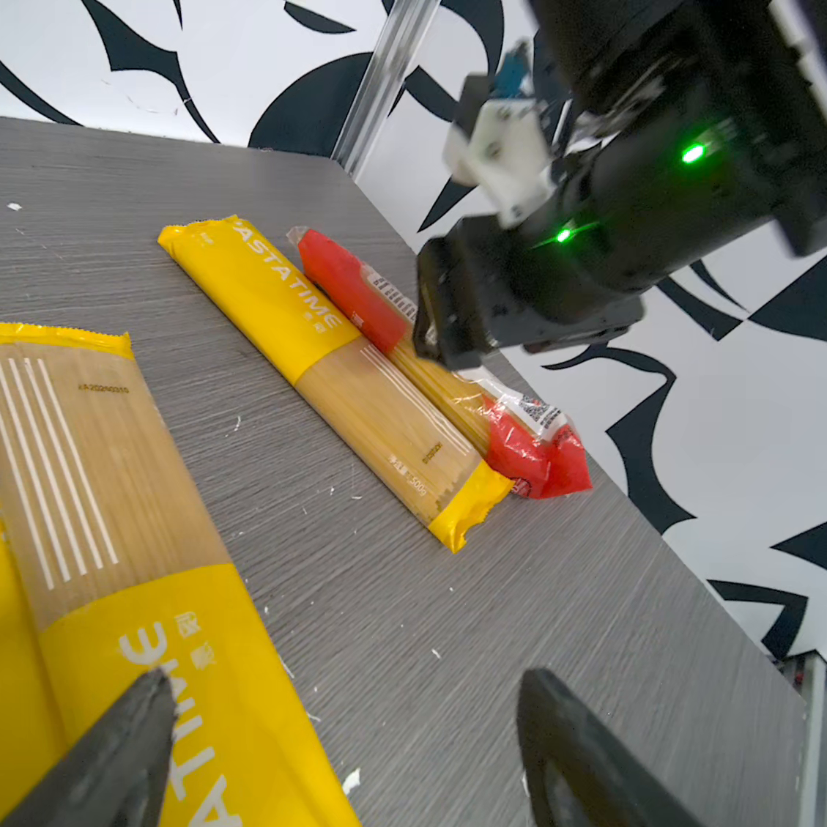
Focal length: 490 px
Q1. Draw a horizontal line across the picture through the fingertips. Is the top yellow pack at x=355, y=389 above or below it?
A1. above

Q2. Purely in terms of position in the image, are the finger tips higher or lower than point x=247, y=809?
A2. higher

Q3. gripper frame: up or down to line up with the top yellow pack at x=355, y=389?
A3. down

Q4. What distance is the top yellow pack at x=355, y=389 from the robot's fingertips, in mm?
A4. 265 millimeters

